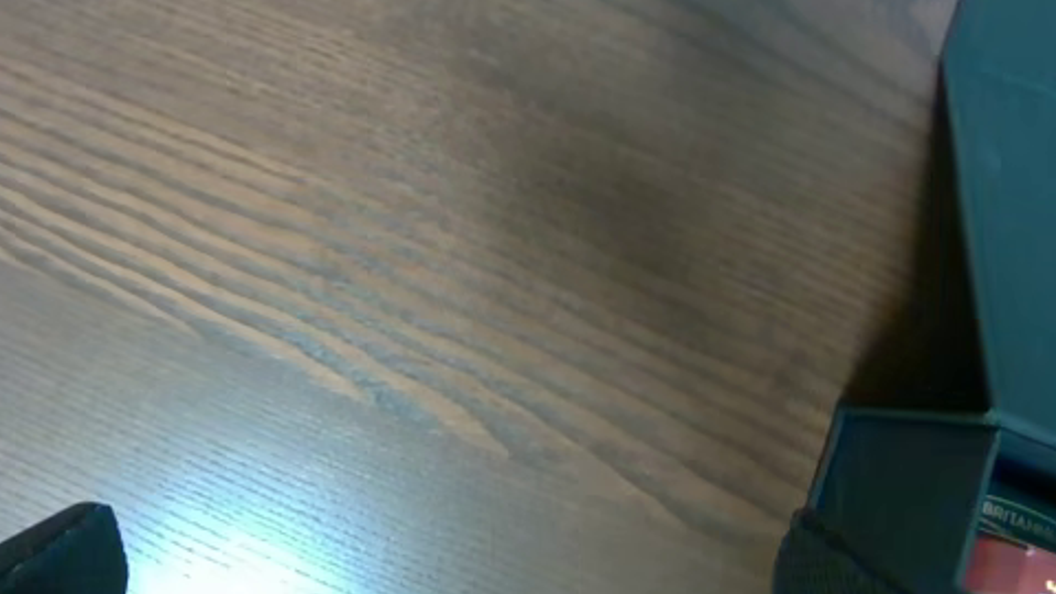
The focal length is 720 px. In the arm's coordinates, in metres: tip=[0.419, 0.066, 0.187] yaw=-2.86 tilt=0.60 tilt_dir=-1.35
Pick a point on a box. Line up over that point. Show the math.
Box: at (1041, 60)
Spot straight below the gripper: (420, 443)
Error right in the image: about 0.273 m
Error up in the image: about 0.168 m
Image right, in the arm's axes = (cos(yaw), sin(yaw)) = (cos(-2.86), sin(-2.86)) = (-0.961, -0.278)
Image up, in the arm's axes = (-sin(yaw), cos(yaw)) = (0.278, -0.961)
Move = error right * image right + error up * image up = 0.273 * (-0.961, -0.278) + 0.168 * (0.278, -0.961) = (-0.216, -0.237) m
New position = tip + move = (0.419, 0.066) + (-0.216, -0.237) = (0.203, -0.171) m
Length of the move = sqrt((-0.216)^2 + (-0.237)^2) = 0.321 m
Lined up already (within 0.02 m)? 0.321 >= 0.02, so no
